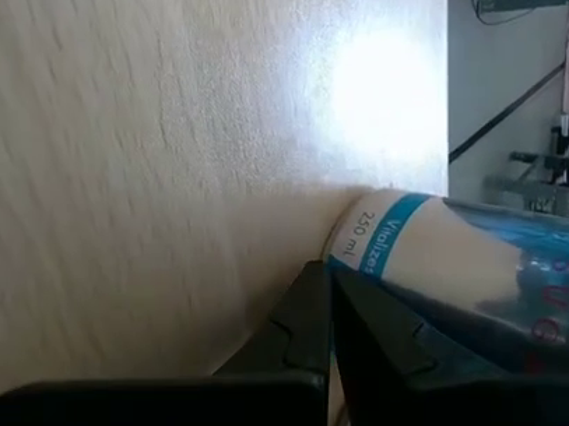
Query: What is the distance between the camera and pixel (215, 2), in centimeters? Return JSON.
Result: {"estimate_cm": 7.4}
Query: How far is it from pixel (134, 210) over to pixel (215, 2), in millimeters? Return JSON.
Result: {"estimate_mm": 36}
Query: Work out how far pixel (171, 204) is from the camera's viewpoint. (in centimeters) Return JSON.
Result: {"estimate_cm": 7.5}
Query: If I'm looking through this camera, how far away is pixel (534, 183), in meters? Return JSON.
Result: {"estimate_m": 2.965}
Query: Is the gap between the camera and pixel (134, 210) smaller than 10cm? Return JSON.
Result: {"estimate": true}
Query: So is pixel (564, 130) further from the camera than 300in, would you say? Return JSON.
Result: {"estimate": false}
